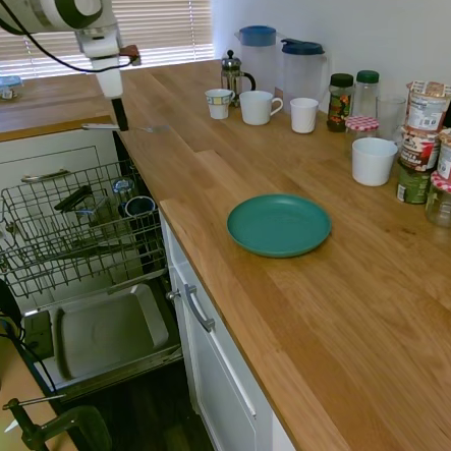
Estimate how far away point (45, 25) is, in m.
0.680
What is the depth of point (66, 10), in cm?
65.5
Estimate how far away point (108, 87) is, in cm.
76.4
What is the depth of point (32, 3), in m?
0.650
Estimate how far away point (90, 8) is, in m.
0.692
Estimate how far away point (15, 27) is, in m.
0.694
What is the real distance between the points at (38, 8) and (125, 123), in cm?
28.9
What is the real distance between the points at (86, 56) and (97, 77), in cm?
4.1
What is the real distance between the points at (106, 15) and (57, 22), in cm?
11.8
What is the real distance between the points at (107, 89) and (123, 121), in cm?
13.5
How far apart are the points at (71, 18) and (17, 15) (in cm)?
9.3
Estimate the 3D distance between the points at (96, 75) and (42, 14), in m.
0.127
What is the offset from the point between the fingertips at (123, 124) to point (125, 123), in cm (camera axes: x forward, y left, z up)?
-1.0, -0.8, 0.0
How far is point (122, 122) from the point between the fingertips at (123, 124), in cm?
1.5
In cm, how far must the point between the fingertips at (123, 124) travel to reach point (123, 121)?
1.6
